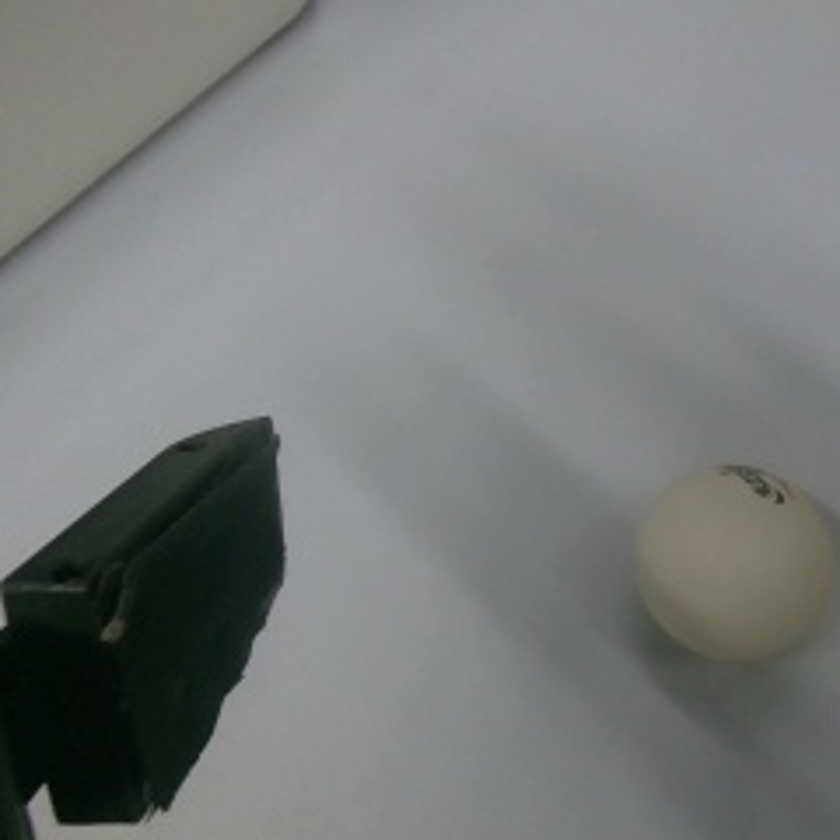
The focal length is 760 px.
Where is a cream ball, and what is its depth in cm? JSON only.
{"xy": [736, 561], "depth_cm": 14.3}
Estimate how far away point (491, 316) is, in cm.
21.2
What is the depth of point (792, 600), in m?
0.142
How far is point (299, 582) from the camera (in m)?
0.190
